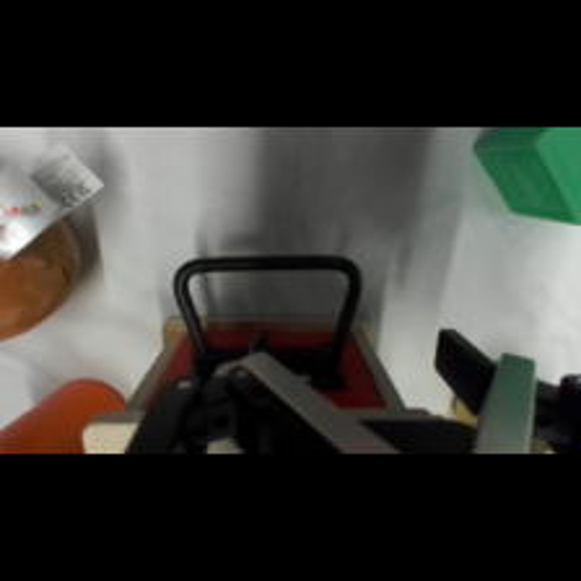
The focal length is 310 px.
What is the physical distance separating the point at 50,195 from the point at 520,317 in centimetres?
31.4

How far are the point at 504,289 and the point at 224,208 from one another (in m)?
0.21

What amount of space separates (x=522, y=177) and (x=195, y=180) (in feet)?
0.64

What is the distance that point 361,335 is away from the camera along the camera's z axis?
0.729 feet

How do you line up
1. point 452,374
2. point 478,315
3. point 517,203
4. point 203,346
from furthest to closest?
1. point 478,315
2. point 517,203
3. point 203,346
4. point 452,374

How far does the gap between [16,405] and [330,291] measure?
0.881ft

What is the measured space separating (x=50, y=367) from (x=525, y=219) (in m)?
0.37

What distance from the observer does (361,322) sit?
230mm

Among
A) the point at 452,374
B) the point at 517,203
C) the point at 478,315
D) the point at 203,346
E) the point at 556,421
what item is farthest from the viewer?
the point at 478,315

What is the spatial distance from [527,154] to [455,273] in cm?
8.8

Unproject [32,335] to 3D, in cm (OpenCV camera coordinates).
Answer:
(-19.4, 3.1, 23.5)

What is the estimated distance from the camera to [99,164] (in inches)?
7.80

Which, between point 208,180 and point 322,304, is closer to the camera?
point 208,180

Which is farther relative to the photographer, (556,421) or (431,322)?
(431,322)

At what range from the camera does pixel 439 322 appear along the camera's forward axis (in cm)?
24.1

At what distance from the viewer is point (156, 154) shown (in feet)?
0.65

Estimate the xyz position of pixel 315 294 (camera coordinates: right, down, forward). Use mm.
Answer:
(17, 0, 230)

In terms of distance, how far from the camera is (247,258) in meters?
0.17

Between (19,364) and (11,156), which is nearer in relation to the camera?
(11,156)

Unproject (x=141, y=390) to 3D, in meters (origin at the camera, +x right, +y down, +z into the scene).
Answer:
(-0.078, 0.050, 0.164)

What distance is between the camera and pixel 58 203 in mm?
157

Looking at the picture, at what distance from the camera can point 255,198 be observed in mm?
207

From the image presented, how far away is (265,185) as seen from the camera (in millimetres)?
205
